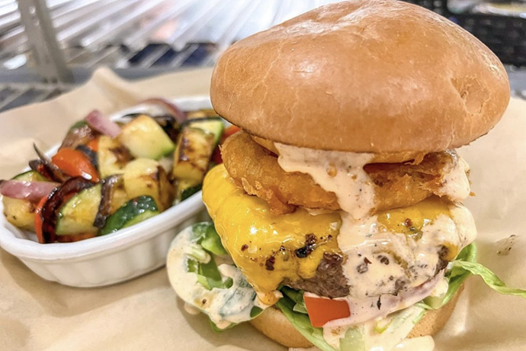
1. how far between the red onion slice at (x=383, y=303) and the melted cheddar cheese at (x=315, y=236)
About 4.0 cm, straight-line.
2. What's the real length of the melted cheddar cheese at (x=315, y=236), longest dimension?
About 9.5 cm, I think.
